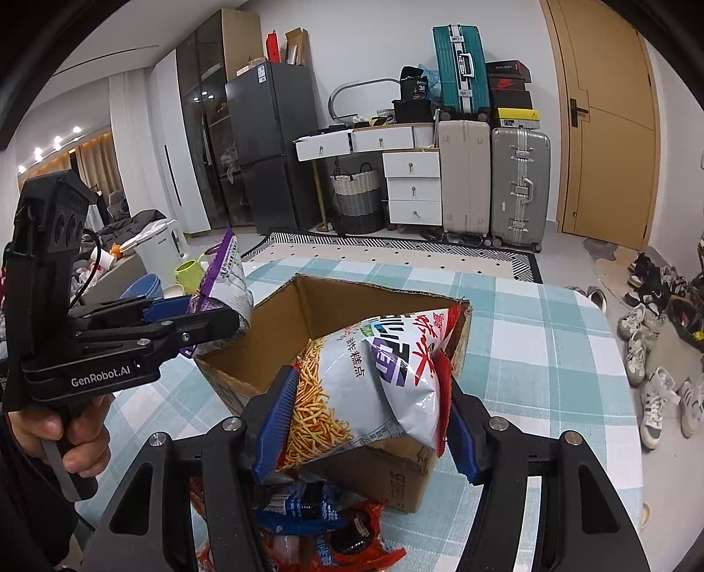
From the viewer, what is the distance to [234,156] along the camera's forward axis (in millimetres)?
2486

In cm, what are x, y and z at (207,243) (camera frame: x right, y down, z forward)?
(-206.3, -79.4, 304.4)

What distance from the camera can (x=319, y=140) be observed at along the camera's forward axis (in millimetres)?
1978

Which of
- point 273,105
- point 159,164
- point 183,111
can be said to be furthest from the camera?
point 159,164

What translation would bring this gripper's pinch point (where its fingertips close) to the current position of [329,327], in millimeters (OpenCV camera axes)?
(-49, -6, 227)

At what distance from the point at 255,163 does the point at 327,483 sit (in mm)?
2896

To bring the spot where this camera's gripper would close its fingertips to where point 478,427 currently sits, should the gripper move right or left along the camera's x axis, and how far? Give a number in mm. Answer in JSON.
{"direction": "right", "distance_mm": 35}

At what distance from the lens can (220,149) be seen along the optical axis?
2.520 metres

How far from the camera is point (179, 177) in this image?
107.69 inches

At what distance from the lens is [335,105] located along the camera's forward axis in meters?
2.273

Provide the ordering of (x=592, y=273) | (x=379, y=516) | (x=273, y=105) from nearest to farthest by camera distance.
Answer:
1. (x=379, y=516)
2. (x=592, y=273)
3. (x=273, y=105)

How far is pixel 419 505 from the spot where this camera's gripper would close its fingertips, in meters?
0.152

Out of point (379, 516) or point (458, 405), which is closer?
point (458, 405)

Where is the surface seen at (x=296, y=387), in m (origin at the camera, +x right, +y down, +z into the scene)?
(-0.029, 0.035, 0.106)

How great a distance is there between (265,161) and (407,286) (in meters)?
2.501

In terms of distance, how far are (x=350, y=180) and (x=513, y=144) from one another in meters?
1.323

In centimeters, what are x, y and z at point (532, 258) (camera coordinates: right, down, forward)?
(117.3, -32.6, 163.0)

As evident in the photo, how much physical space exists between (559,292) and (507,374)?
26.1cm

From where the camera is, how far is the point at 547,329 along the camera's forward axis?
35.9 centimetres

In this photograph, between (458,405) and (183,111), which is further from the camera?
(183,111)

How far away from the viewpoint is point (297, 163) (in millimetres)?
2328

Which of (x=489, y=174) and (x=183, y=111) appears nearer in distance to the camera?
(x=489, y=174)

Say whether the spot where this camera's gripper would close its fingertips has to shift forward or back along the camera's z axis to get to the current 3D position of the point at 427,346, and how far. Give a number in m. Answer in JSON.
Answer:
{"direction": "back", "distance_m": 0.024}

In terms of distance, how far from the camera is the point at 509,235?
176.3 centimetres

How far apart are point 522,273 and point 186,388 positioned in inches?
67.93

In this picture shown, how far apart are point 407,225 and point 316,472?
7.356 feet

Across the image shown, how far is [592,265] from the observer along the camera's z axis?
1.574 metres
